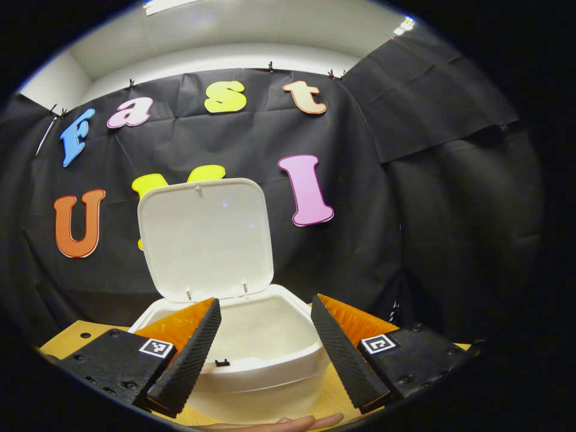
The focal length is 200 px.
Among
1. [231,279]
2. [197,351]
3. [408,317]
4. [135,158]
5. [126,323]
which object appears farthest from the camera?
[408,317]

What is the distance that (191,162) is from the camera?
59.0 centimetres

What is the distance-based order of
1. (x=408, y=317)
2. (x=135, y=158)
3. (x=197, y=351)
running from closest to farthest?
(x=197, y=351)
(x=135, y=158)
(x=408, y=317)

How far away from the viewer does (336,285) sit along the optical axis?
29.13 inches

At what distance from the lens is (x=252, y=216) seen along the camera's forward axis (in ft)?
0.878

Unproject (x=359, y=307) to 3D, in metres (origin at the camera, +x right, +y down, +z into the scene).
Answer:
(0.326, 0.446, 0.711)

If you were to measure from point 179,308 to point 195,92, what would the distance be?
923 mm

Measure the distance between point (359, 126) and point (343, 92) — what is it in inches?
10.23

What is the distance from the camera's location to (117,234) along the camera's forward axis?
0.440m

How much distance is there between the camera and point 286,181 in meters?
0.686

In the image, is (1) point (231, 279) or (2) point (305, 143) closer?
(1) point (231, 279)

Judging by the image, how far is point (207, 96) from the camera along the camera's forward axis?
0.639 m

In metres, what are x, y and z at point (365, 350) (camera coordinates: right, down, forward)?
(0.038, 0.069, 0.062)

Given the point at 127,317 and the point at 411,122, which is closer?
the point at 127,317

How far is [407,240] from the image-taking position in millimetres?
740

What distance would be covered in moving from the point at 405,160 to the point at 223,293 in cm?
85.7

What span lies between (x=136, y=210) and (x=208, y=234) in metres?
0.461

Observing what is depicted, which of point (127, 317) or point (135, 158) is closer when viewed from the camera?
point (127, 317)

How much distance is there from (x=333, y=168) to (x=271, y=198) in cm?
29.0

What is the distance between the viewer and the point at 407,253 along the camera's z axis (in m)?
0.738

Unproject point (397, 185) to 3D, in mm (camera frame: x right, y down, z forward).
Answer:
(499, -156, 758)

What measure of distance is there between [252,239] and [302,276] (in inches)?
20.41

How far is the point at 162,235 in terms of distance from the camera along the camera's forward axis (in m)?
0.218
